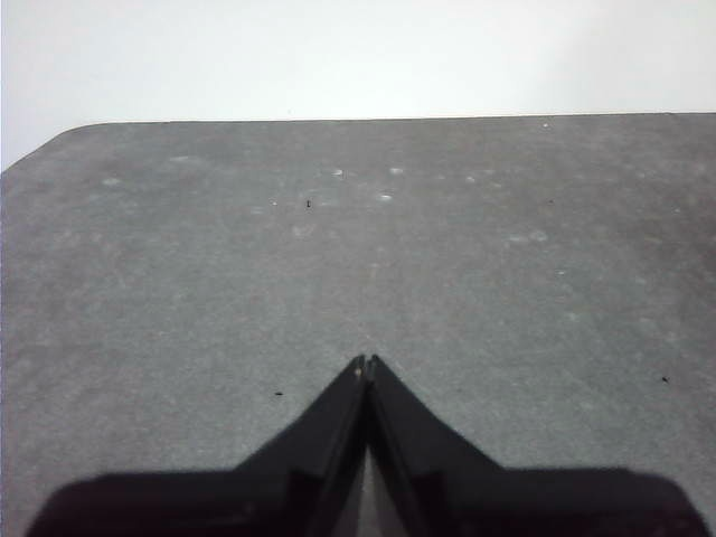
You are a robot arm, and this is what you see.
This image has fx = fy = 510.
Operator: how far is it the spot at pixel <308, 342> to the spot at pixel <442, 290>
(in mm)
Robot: 107 millimetres
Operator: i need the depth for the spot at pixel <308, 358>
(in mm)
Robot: 311 millimetres
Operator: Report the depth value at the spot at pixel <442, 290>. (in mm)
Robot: 368 millimetres
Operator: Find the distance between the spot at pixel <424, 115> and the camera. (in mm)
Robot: 727 millimetres
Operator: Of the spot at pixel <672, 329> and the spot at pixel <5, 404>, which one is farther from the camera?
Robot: The spot at pixel <672, 329>
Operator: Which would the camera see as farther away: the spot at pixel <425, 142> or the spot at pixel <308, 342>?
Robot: The spot at pixel <425, 142>
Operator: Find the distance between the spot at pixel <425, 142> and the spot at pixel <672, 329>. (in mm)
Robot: 389 millimetres
